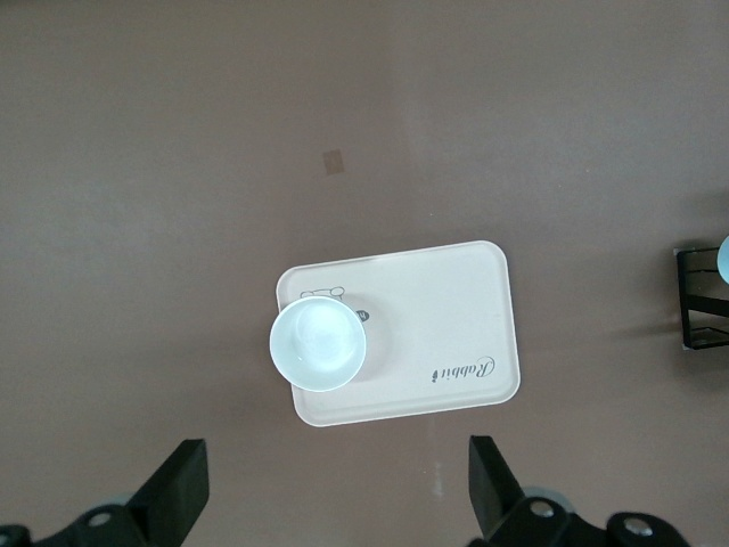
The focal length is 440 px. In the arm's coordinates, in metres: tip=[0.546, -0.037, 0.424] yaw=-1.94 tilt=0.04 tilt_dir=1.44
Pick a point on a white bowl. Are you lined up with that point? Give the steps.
White bowl: at (317, 341)
Spot straight below the gripper: (374, 293)
Gap right in the image ≈ -0.075 m
Gap up in the image ≈ -0.060 m
Image right, in the arm's axes = (cos(yaw), sin(yaw)) = (cos(-1.94), sin(-1.94)) = (-0.361, -0.933)
Image up, in the arm's axes = (-sin(yaw), cos(yaw)) = (0.933, -0.361)
Move = gap right × image right + gap up × image up = -0.075 × (-0.361, -0.933) + (-0.060) × (0.933, -0.361) = (-0.029, 0.092) m
Target = tip + move = (0.546, -0.037) + (-0.029, 0.092) = (0.517, 0.055) m
Length of the move = √((-0.029)² + 0.092²) = 0.096 m
Lined up (within 0.02 m)? 0.096 ≥ 0.02, so no
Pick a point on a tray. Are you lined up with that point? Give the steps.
Tray: at (434, 307)
Spot straight below the gripper: (374, 293)
Gap right in the image ≈ 0.079 m
Gap up in the image ≈ -0.019 m
Image right, in the arm's axes = (cos(yaw), sin(yaw)) = (cos(-1.94), sin(-1.94)) = (-0.361, -0.933)
Image up, in the arm's axes = (-sin(yaw), cos(yaw)) = (0.933, -0.361)
Move = gap right × image right + gap up × image up = 0.079 × (-0.361, -0.933) + (-0.019) × (0.933, -0.361) = (-0.046, -0.067) m
Target = tip + move = (0.546, -0.037) + (-0.046, -0.067) = (0.500, -0.104) m
Length of the move = √((-0.046)² + (-0.067)²) = 0.081 m
Lined up (within 0.02 m)? 0.081 ≥ 0.02, so no
